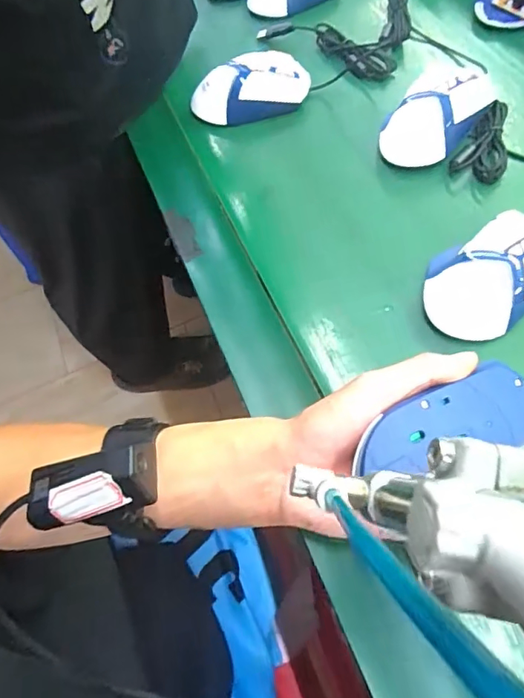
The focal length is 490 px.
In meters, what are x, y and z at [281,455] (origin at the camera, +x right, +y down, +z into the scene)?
(0.011, 0.059, 0.289)

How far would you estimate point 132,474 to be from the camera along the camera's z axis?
26.0 cm

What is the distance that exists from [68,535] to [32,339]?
46.83 inches

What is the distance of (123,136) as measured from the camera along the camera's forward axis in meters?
0.50

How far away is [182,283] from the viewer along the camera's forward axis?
1.23 metres

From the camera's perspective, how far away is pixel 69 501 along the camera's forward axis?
26.8 centimetres

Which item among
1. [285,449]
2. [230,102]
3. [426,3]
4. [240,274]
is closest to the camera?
[285,449]

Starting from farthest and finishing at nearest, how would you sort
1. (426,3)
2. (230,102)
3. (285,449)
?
(426,3)
(230,102)
(285,449)

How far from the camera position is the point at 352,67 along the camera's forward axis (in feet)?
1.61

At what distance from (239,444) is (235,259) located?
0.18 metres

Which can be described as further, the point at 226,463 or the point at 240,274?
the point at 240,274

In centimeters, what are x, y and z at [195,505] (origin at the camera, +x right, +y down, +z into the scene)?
(-3.9, 9.0, 30.2)

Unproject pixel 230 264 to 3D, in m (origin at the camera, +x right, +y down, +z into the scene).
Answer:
(-0.027, -0.075, 0.413)

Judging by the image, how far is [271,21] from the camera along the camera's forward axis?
0.56m

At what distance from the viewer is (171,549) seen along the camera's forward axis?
0.48 m

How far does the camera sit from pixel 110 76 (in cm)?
45.6

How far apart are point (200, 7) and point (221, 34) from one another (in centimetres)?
8.5

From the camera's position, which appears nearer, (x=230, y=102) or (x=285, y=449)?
(x=285, y=449)

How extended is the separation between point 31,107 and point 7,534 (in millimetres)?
397

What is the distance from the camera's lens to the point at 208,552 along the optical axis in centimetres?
48.1

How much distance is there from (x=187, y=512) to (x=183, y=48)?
0.51 metres

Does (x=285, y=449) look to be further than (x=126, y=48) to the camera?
No

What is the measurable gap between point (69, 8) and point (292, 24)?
277 millimetres
